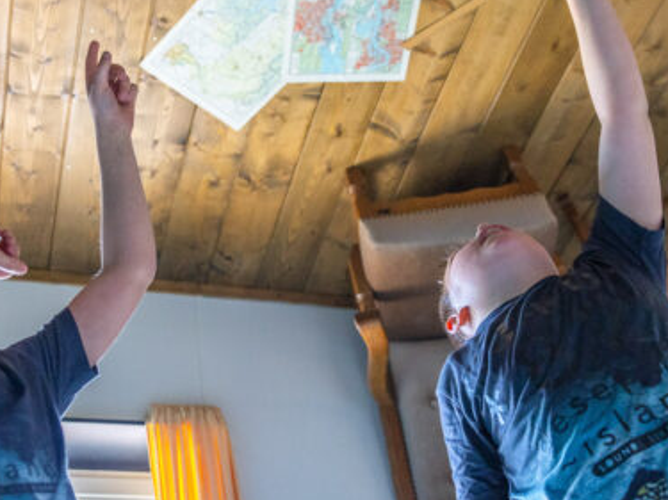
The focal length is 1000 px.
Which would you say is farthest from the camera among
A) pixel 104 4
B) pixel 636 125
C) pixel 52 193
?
pixel 52 193

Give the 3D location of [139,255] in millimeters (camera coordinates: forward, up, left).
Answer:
(1360, -7, 267)

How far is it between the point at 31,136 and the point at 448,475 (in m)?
1.40

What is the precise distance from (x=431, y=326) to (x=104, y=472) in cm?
98

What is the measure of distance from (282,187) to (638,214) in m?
1.48

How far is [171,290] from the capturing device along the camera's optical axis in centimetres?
289

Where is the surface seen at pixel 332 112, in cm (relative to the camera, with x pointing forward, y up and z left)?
(261, 36, 1)

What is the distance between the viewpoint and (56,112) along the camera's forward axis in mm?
2433

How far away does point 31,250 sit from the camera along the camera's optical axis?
108 inches

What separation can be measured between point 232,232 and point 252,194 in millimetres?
150

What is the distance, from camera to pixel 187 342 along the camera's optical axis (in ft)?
9.16

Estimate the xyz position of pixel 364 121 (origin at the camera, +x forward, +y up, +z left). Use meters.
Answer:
(2.66, 0.34, -0.08)

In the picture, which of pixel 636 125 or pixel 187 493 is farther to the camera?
pixel 187 493

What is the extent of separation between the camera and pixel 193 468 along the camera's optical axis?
2.44 metres

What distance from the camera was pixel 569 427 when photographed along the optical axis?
117cm

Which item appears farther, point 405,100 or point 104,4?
point 405,100

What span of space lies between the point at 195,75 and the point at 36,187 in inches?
21.9

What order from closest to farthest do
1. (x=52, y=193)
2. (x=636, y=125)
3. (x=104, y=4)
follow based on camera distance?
(x=636, y=125), (x=104, y=4), (x=52, y=193)

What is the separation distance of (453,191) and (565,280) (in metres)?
1.61

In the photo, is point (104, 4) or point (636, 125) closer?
point (636, 125)

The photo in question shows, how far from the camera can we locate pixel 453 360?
144 centimetres

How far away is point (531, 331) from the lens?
128cm

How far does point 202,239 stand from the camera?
9.36 ft
